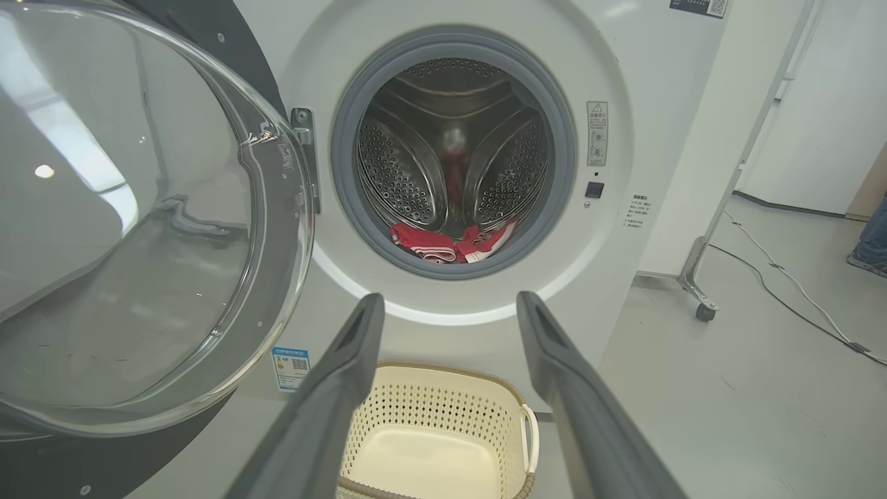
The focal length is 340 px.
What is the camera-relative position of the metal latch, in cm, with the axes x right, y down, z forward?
(-18.9, -20.1, 44.2)
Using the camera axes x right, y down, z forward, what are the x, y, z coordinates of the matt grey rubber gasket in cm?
(1.6, -27.1, 39.9)
